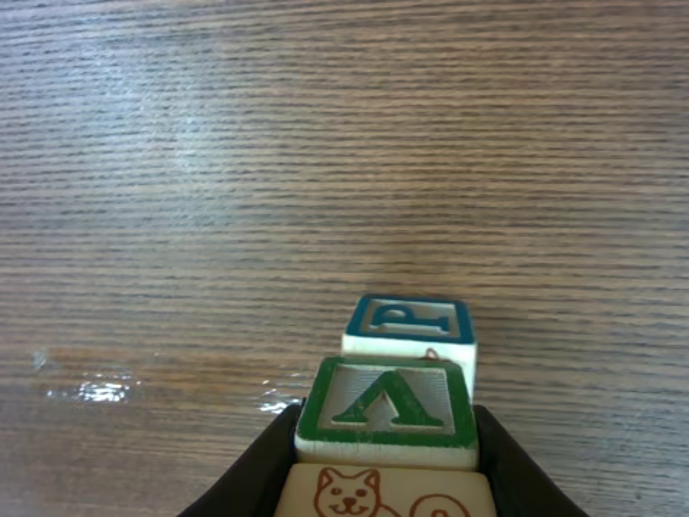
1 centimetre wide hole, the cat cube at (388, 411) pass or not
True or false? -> False
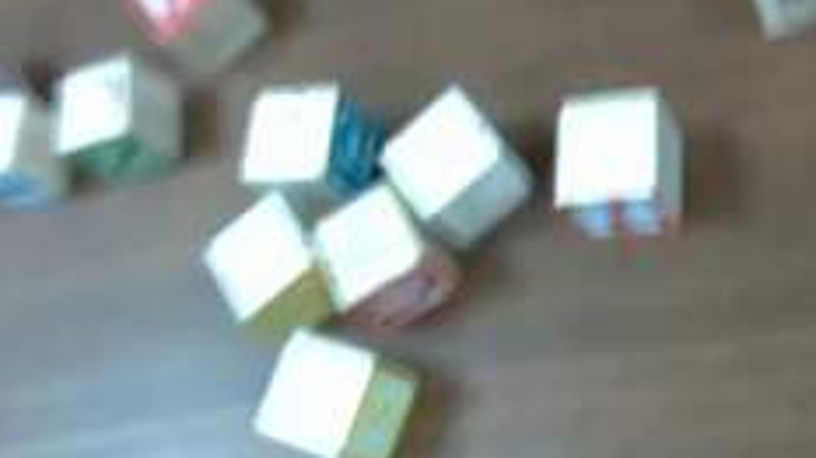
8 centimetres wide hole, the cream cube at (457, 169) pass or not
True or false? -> True
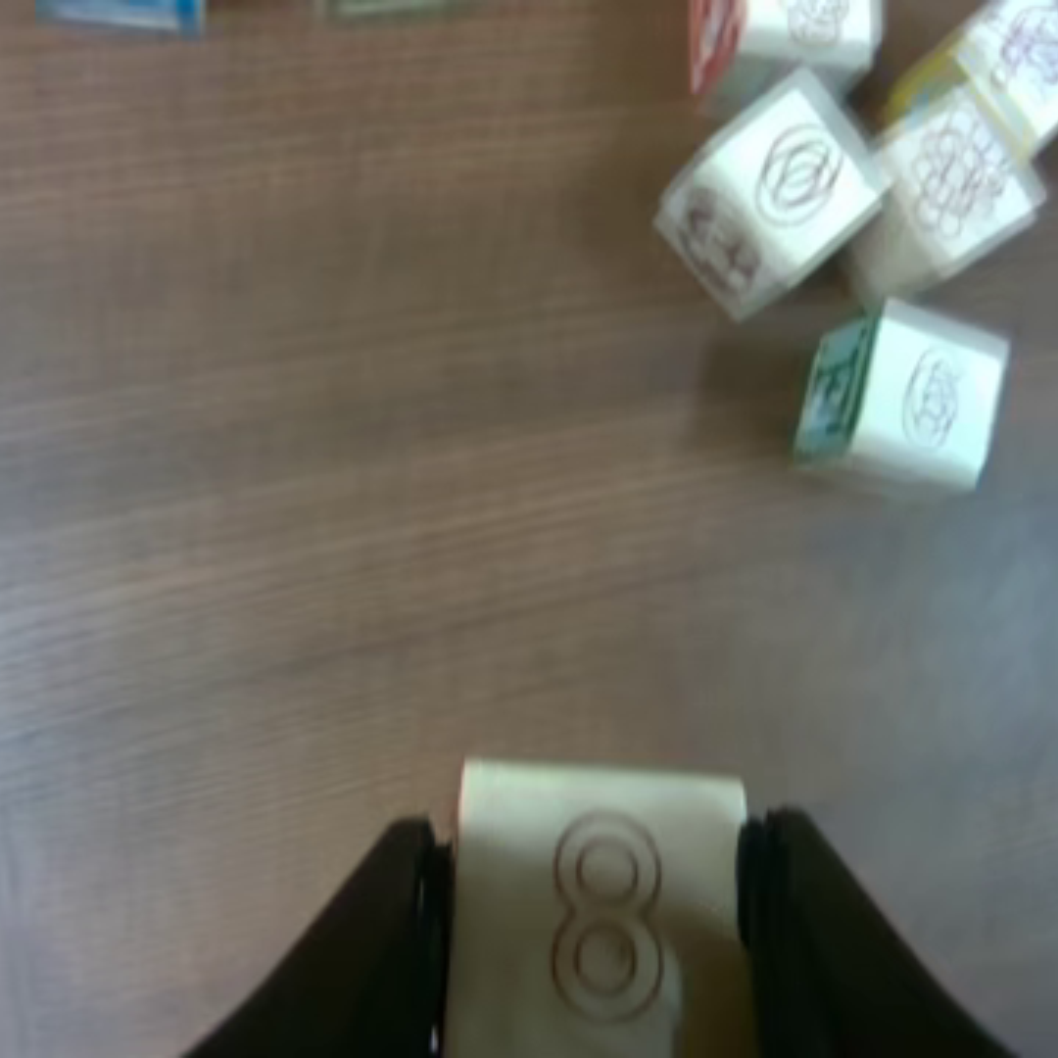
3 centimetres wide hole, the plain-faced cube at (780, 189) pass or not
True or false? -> False
